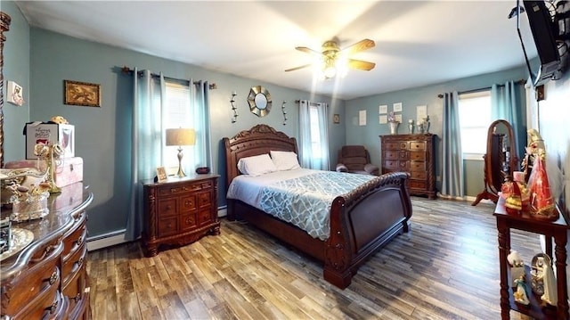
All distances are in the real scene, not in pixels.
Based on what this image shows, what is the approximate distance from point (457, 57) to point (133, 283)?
4.85m

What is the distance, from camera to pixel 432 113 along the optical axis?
4.83 meters

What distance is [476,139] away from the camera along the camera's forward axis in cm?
442

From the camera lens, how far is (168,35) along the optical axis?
2.48 metres

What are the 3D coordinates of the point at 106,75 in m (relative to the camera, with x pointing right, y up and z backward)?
(-2.18, 1.03, -2.71)

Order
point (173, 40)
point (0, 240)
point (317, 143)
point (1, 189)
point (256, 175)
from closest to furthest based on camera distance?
1. point (0, 240)
2. point (1, 189)
3. point (173, 40)
4. point (256, 175)
5. point (317, 143)

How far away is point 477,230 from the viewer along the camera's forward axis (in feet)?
9.73

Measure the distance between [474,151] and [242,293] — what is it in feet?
16.7

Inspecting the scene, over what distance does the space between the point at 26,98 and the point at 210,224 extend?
2.29 meters

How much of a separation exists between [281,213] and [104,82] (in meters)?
2.67

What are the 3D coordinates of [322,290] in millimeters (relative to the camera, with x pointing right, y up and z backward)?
(322, -1105, -1885)

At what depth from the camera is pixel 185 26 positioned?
2311 mm

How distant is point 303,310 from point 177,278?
1.22 meters

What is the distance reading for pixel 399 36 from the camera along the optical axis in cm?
257

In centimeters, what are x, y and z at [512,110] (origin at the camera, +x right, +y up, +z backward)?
(390, 84, -380)

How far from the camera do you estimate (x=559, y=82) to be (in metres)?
1.44

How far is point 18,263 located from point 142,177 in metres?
2.59

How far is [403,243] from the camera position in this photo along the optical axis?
268 cm

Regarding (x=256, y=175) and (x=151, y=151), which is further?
(x=256, y=175)

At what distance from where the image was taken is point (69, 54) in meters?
2.48

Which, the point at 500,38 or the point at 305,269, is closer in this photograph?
the point at 305,269

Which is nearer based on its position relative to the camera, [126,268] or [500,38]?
[126,268]

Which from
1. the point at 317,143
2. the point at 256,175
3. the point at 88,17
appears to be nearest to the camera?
the point at 88,17
